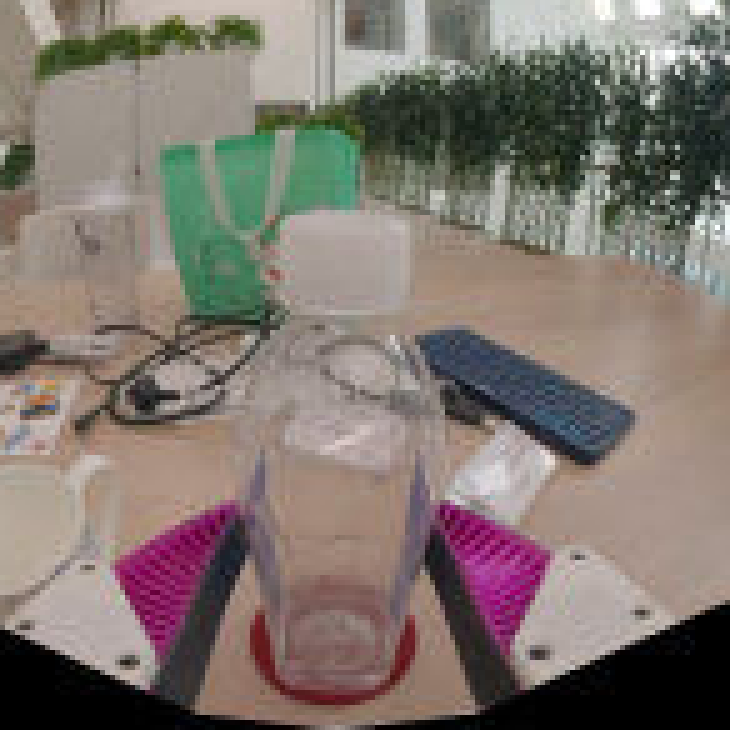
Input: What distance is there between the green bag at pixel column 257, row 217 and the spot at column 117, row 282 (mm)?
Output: 214 mm
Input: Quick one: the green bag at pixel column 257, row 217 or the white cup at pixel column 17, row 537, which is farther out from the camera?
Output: The green bag
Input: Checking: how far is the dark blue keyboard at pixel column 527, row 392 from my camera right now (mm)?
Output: 429 mm
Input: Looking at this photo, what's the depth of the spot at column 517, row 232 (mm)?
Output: 2905 mm
